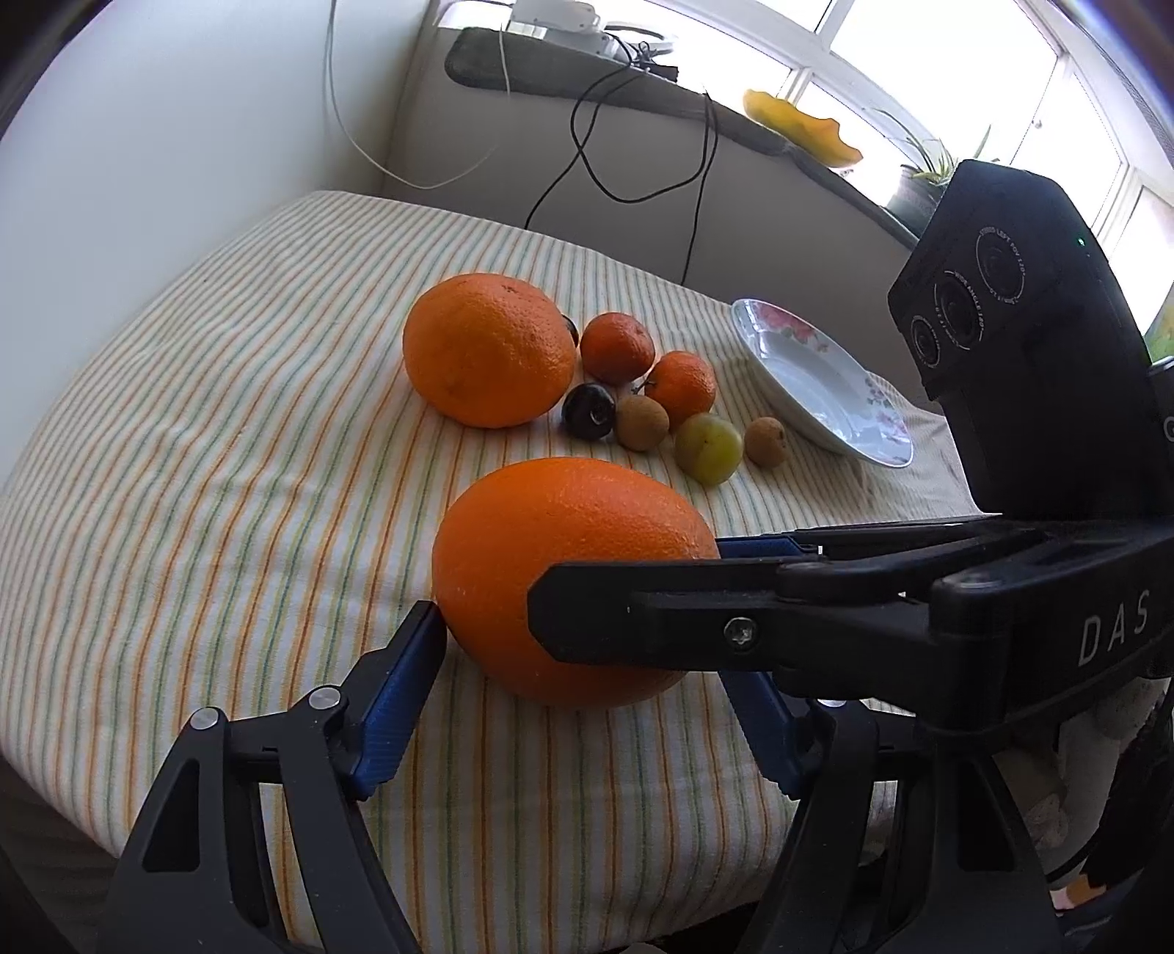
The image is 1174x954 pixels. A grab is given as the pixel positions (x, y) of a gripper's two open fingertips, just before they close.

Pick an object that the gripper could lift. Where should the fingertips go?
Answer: [[385, 355], [580, 360]]

